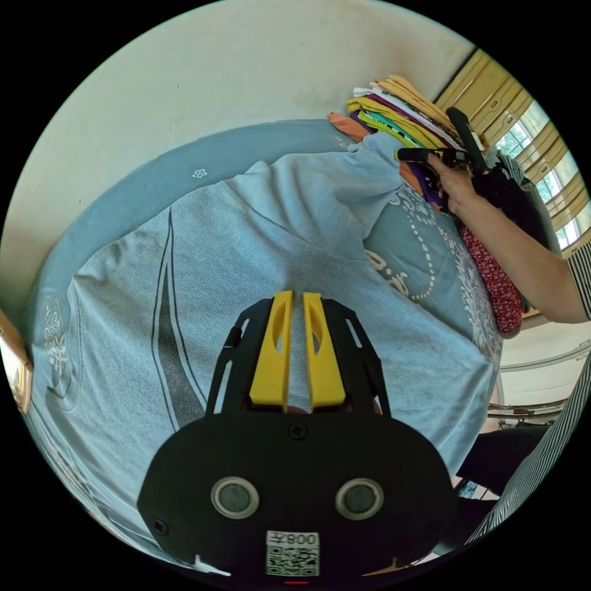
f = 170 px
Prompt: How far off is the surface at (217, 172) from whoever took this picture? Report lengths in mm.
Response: 258 mm

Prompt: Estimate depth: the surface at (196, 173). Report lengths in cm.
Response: 24.7 cm

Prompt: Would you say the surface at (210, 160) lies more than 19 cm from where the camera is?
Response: yes

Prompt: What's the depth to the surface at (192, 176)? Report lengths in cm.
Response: 24.3 cm

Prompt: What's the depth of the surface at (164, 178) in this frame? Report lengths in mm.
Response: 229 mm

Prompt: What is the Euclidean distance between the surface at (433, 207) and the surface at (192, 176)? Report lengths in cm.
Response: 70.6 cm

